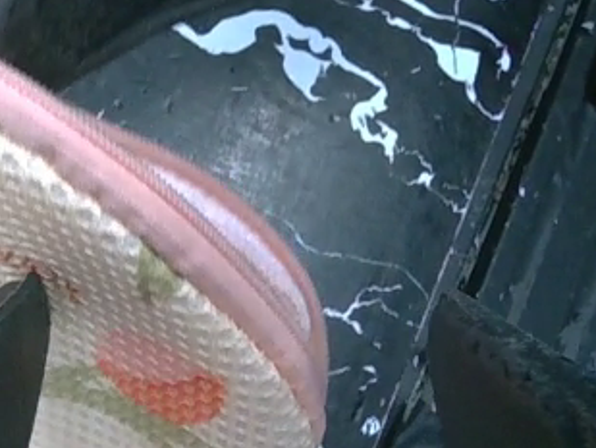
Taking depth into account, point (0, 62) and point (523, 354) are 8.1 cm apart.
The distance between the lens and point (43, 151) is 11.8 cm.
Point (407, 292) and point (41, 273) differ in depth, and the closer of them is point (41, 273).
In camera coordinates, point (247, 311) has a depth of 13.4 cm.
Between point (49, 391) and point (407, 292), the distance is 17.1 cm.
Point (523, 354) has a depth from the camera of 10.5 cm.
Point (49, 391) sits 15.5 cm from the camera.
